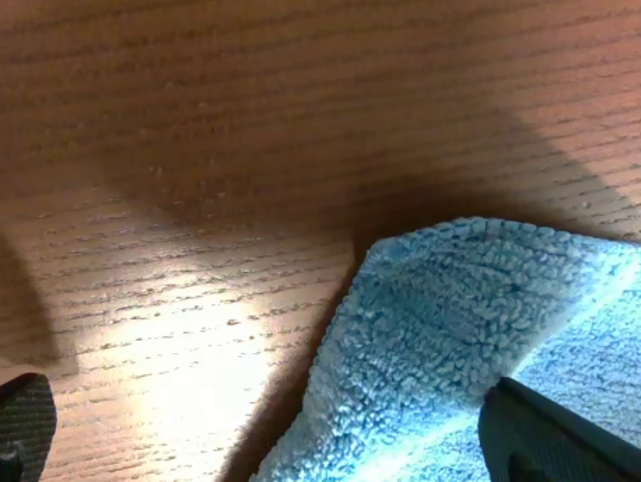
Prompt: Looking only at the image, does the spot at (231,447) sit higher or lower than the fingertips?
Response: Lower.

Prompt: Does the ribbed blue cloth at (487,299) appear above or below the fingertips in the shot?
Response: Above.

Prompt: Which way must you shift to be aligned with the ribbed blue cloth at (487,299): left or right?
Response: Right.

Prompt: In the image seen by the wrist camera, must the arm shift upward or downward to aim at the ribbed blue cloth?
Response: Up.

